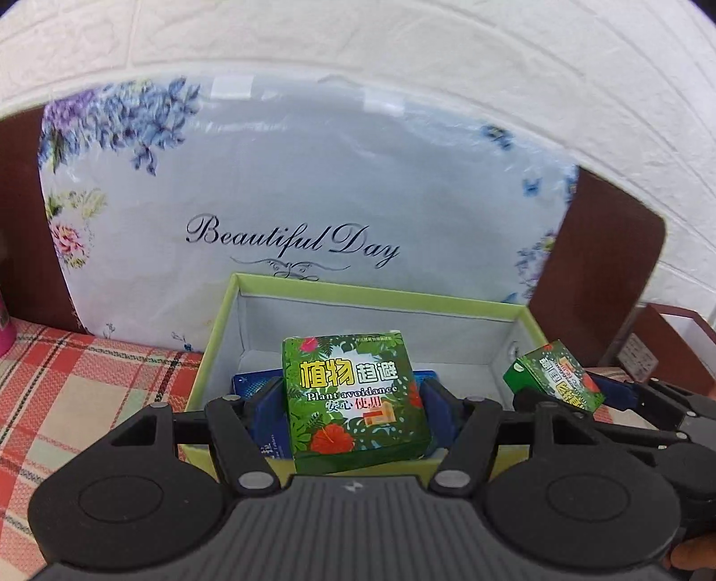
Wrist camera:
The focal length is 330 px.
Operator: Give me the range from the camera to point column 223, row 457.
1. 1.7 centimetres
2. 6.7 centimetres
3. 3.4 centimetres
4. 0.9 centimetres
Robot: 2. 6.7 centimetres
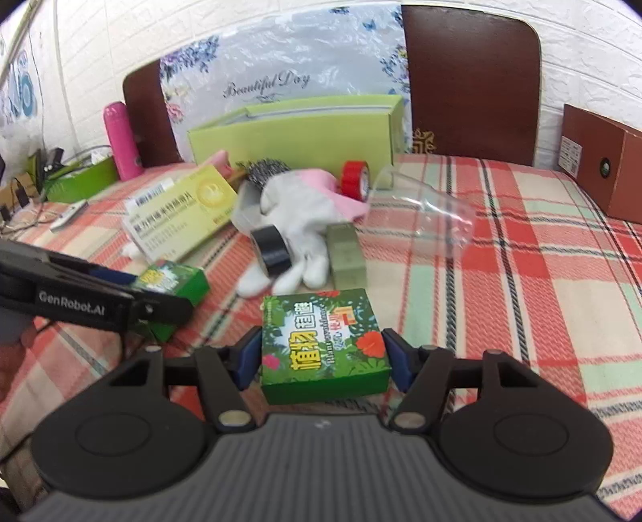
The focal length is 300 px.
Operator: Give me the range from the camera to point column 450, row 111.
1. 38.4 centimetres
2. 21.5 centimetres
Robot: 1. 38.4 centimetres
